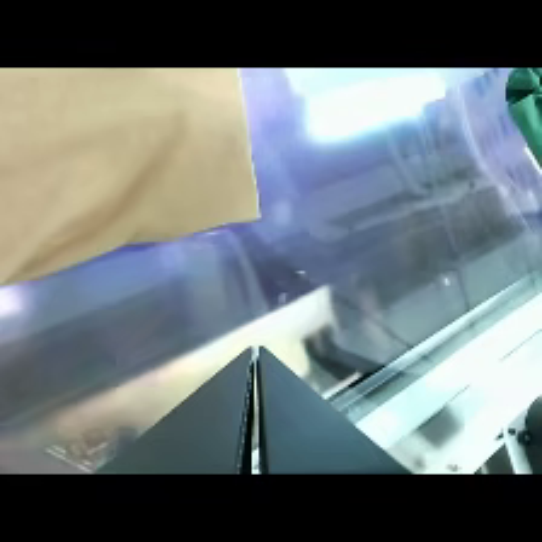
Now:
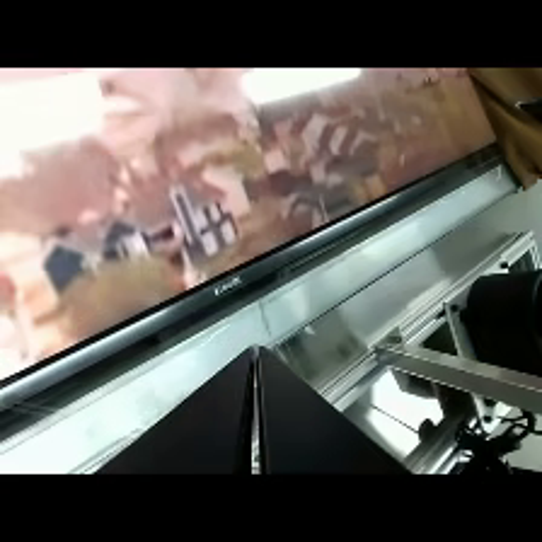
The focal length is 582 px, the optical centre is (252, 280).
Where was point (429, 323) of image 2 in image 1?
[487, 447]
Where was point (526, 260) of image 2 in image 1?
out of view
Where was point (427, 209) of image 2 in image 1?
[487, 334]
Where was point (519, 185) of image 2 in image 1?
out of view
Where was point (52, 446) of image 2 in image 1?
out of view
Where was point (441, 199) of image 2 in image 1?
[501, 322]
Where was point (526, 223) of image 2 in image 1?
out of view
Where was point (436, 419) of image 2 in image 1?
out of view
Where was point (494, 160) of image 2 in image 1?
out of view
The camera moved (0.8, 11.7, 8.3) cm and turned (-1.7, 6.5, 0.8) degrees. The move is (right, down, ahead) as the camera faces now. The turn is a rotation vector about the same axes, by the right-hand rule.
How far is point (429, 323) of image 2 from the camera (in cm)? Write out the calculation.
Match in image 1: (487, 447)
Lens distortion: small
Corrected for the turn = (487, 447) rotated by (1.7, -6.5, -0.8) degrees = (414, 420)
Shift in y = 420 - 323 = 97 px
Pixels from centre = 420 - 280 = 140 px
Depth = (focal length * move down - pixels from centre * move ahead) / shift = (582 * 11.7 - 140 * 8.3) / 97 = (6809.4 - 1162) / 97 = 5647.4 / 97 = 58.2 cm
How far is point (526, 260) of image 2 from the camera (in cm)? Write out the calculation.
Match in image 1: out of view, so can't triangulate
Depth: about 74.9 cm
